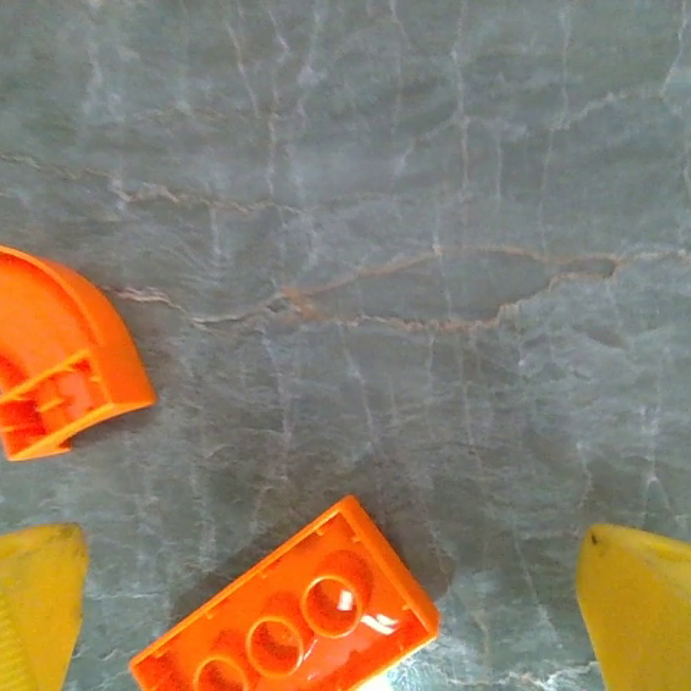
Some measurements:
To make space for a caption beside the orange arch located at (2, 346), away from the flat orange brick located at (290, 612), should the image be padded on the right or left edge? left
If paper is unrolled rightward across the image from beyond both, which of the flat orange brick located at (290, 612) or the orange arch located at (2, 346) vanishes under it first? the orange arch
